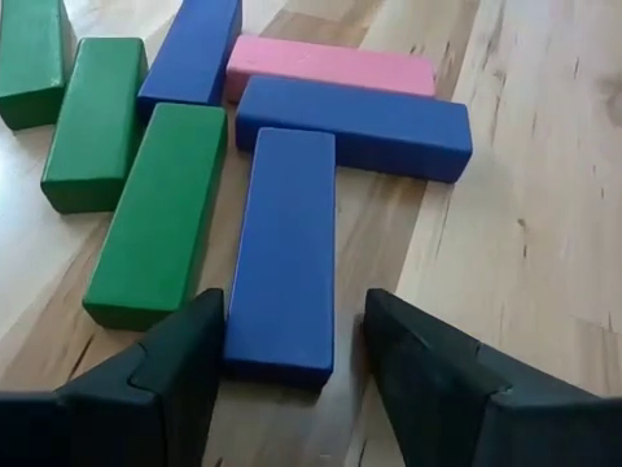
From the look of it, the green block near (158, 213) is 4.4 inches from the camera.
Between the pink block near (329, 64) and the blue block near (284, 247), the end-of-arm tool is nearest to the blue block.
Relative to the gripper, the green block near (158, 213) is on the left.
